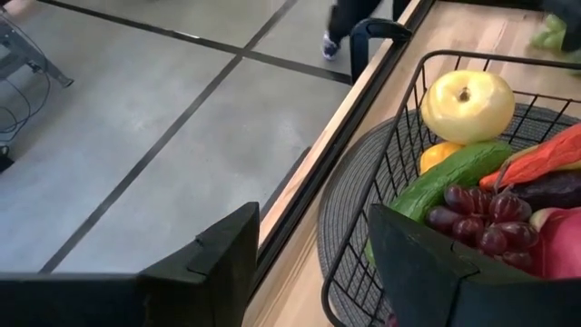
camera-to-surface at (442, 116) distance:
0.3 m.
the surface at (251, 121) depth estimate:
1.8 m.
estimated 3D distance, the surface at (267, 21) to the surface at (500, 309):
2.6 m.
the surface at (51, 123) depth estimate:
2.2 m.
nearer to lens (the surface at (267, 21) / the surface at (500, 309)):
The surface at (500, 309).
the surface at (227, 206) depth estimate:
1.5 m.
the surface at (51, 123) ↔ the surface at (251, 121) distance:
1.6 m.
lens-to-surface at (109, 89) distance:
2.3 m.
